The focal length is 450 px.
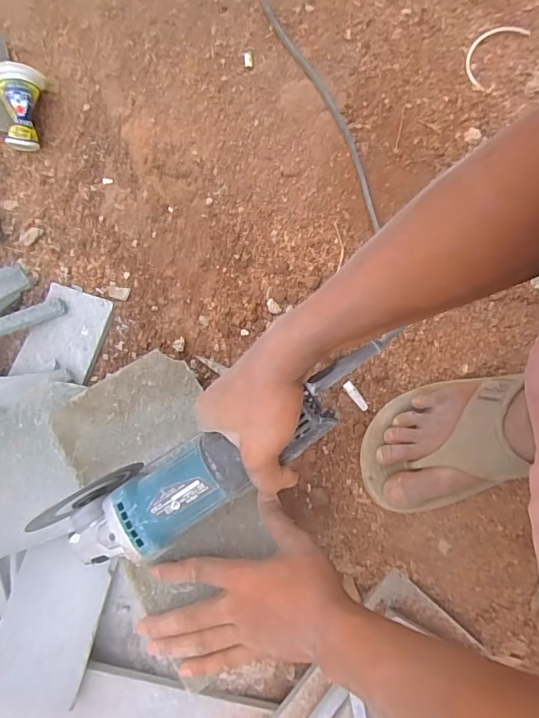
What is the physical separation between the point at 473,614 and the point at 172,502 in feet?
1.27

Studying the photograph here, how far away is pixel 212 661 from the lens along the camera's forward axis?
391 millimetres

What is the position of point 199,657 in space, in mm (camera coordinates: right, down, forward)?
(-60, 256, 392)

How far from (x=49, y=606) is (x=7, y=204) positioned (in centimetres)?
48.0

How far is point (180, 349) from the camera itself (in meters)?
0.53

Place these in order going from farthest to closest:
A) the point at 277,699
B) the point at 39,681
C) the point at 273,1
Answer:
the point at 273,1 → the point at 277,699 → the point at 39,681

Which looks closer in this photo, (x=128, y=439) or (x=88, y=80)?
(x=128, y=439)

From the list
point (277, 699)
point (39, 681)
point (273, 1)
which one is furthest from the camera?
point (273, 1)

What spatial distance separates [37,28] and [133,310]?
1.381 feet

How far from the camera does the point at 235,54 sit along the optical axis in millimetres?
558

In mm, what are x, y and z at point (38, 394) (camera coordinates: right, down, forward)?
(-248, 38, 487)

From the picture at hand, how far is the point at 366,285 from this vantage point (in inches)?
11.21

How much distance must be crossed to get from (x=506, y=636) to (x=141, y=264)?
1.997ft

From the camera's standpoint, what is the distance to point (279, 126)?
0.54 meters

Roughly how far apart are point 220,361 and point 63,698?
36.5 cm

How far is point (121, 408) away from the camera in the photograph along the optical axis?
47.4 cm

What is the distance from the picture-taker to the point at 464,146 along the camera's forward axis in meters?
0.52

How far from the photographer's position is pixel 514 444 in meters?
0.41

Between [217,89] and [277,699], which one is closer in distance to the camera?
[277,699]

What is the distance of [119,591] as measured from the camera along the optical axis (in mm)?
494

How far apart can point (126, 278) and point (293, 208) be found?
8.71 inches

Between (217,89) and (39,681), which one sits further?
(217,89)

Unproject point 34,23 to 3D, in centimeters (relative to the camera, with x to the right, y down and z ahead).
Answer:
(-31.9, -45.6, 60.1)
